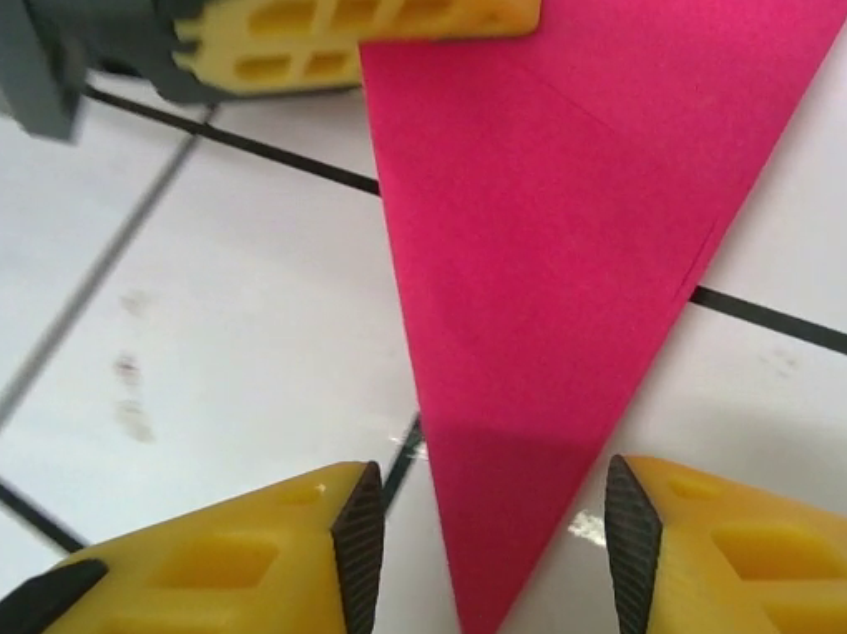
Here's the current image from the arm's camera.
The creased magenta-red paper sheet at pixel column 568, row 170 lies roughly 6cm from the fingertips.
